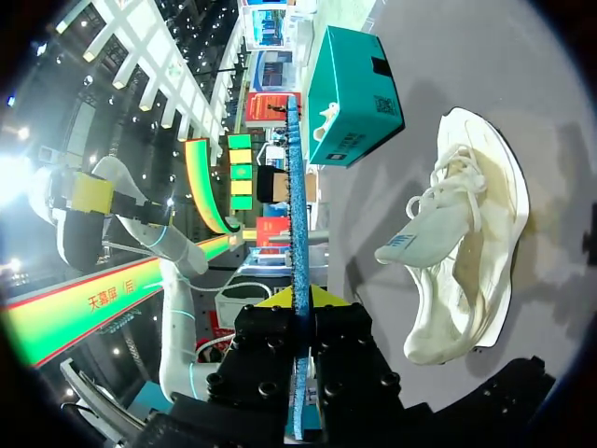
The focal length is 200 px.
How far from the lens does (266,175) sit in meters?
4.752

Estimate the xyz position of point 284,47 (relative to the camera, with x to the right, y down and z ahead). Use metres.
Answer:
(-0.696, -6.198, 5.364)

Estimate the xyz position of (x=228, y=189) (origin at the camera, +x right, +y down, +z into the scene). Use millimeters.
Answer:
(-2989, -1022, 7496)

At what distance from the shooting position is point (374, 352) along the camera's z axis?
65 millimetres

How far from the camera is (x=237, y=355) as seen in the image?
64 mm

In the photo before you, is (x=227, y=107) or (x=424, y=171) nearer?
(x=424, y=171)

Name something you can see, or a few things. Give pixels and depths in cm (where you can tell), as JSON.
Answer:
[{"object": "insole", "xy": [296, 215]}, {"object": "shoe", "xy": [465, 245], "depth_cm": 11.4}]

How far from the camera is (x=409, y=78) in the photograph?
0.279m

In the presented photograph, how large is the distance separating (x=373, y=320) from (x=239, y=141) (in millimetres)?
8012

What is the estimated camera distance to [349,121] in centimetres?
35.1

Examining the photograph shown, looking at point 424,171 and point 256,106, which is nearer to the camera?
point 424,171

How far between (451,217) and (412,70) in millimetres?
325

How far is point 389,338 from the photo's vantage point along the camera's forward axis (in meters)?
0.359

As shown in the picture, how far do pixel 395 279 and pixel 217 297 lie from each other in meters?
5.686

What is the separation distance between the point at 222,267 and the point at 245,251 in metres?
1.170

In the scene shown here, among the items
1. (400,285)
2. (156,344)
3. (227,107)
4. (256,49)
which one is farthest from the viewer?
(227,107)

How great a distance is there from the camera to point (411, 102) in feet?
0.954

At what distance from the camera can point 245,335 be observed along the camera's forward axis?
0.072 meters
